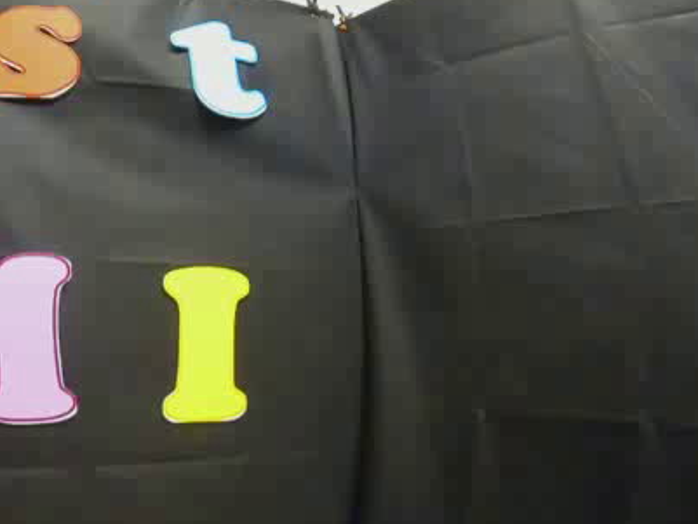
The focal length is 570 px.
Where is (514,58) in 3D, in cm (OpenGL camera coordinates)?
(34.8, 42.2, -95.2)

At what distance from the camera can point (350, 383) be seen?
109.0 centimetres

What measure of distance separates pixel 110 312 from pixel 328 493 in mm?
590

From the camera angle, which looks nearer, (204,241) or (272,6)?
(204,241)

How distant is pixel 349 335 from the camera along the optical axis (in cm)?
110.4

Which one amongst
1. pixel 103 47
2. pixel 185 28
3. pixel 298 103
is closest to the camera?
pixel 103 47

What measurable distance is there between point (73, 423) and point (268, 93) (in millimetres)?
808

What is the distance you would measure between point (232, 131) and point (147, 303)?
0.41m

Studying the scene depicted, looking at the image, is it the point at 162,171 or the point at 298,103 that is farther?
the point at 298,103

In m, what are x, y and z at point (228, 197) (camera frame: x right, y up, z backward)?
(-0.211, 0.132, -0.991)

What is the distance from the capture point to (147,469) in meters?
0.81

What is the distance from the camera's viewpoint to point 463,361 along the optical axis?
3.194 ft

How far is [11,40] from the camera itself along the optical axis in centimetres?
79.5

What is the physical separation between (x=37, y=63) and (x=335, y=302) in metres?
0.74

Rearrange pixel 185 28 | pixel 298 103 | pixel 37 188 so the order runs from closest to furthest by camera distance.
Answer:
pixel 37 188 < pixel 185 28 < pixel 298 103

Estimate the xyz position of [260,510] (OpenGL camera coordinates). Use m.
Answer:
(-0.135, -0.515, -0.934)

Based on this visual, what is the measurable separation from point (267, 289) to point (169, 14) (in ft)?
2.16

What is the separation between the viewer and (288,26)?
1.18 metres

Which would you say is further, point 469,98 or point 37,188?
point 469,98

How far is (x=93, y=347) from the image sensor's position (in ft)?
2.60

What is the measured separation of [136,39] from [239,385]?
760 mm

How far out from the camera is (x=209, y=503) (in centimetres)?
87.5

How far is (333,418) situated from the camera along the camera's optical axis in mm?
1054
